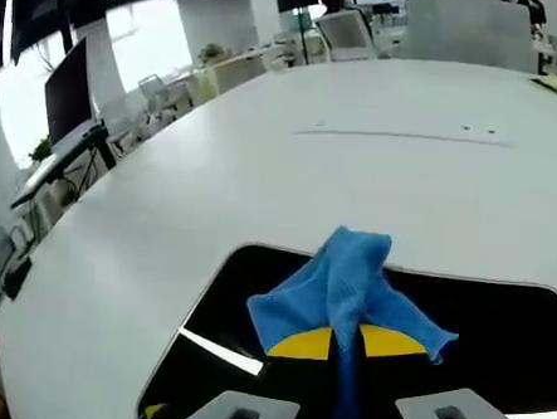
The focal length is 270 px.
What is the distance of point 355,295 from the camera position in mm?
112

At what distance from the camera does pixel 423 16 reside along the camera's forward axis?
2.009ft

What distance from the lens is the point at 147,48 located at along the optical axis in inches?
148.70

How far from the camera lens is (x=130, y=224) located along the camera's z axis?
11.74 inches

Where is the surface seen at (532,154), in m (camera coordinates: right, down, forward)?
(0.273, -0.064, 0.186)

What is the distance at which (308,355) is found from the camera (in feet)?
0.27

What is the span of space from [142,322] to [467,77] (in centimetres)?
71.8

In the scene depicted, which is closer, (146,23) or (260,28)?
(146,23)

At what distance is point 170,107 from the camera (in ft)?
12.04

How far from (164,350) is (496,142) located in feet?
1.23

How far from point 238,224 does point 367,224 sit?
11.1 centimetres

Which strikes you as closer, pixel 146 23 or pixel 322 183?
pixel 322 183

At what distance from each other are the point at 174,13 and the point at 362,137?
225.64 inches

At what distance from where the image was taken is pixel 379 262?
0.412ft

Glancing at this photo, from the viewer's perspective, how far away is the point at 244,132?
0.42 metres

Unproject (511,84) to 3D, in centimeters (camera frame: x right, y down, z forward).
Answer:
(50.6, -29.5, 37.5)

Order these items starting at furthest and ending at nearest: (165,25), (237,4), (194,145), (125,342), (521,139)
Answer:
(237,4), (165,25), (194,145), (521,139), (125,342)

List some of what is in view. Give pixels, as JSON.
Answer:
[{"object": "dark monitor", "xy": [69, 91]}]
